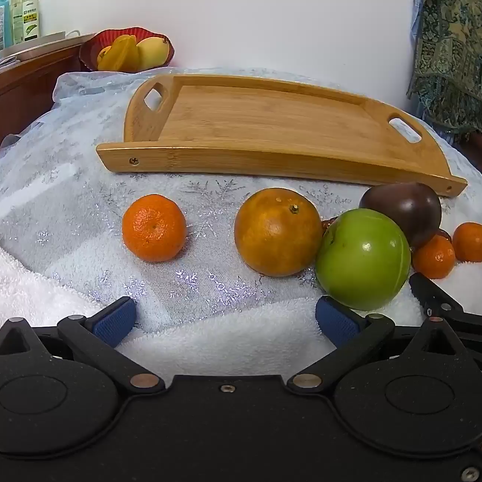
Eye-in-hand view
gripper opening for the small mandarin = 4.0 cm
the dark purple fruit located at x=403, y=211 depth from viewpoint = 15.2 cm
the bare wooden tray distance from lens = 29.8 cm
measured depth of the green round fruit located at x=363, y=258 = 13.0 cm
